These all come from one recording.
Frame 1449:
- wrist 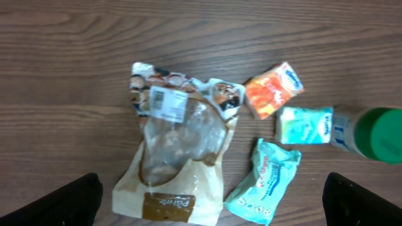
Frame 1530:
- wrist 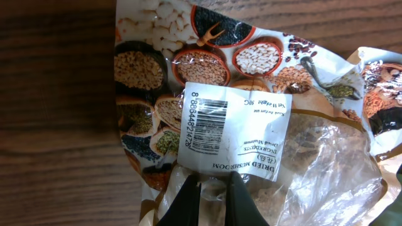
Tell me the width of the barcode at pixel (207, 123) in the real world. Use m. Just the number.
0.011
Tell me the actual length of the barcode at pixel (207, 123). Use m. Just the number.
0.022
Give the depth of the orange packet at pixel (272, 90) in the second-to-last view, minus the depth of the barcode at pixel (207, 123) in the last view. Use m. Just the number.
0.193
